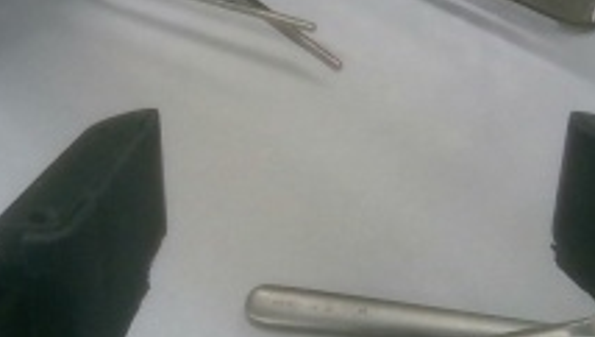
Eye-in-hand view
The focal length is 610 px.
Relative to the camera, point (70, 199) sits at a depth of 7.1cm.
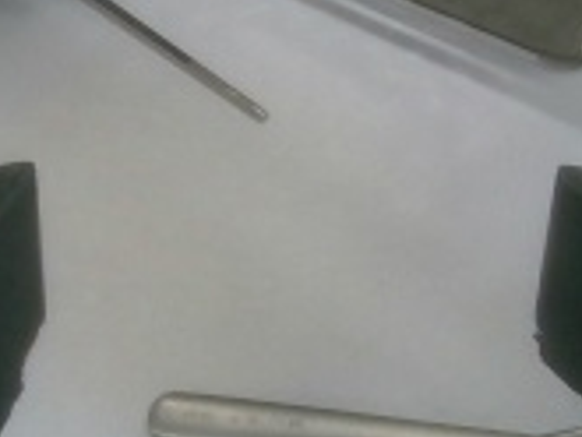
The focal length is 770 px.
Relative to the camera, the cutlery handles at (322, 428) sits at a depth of 18.9cm.
